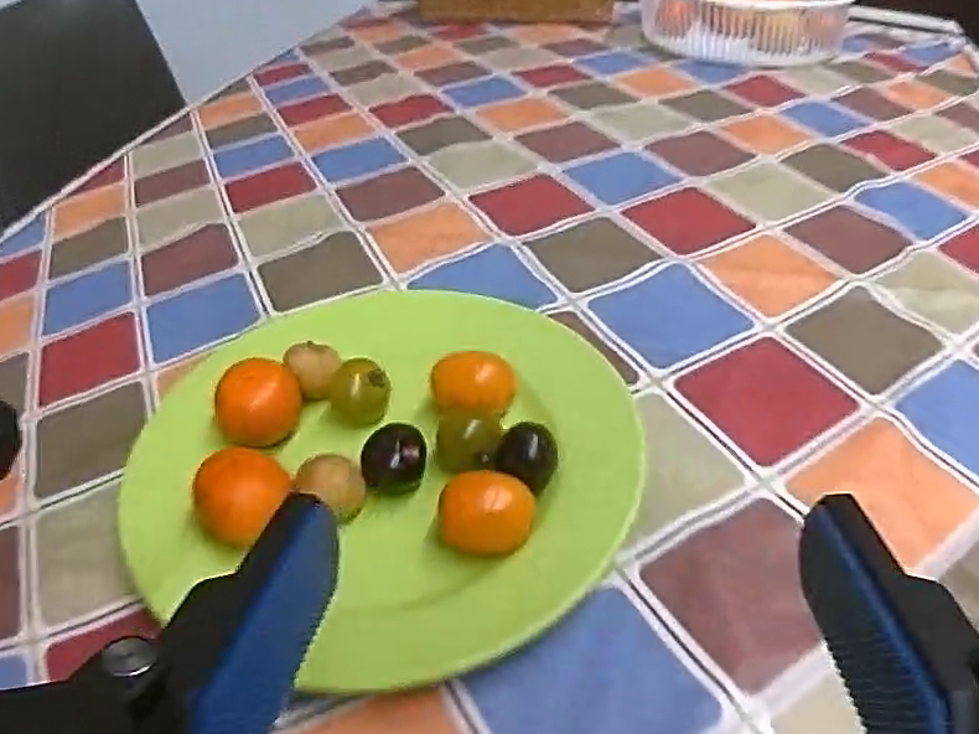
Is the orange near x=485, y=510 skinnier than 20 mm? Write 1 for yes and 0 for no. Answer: 0
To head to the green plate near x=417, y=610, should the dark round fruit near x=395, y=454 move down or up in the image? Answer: down
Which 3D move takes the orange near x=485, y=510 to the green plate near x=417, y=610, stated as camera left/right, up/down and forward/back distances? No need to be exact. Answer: left 22 mm, down 32 mm, back 19 mm
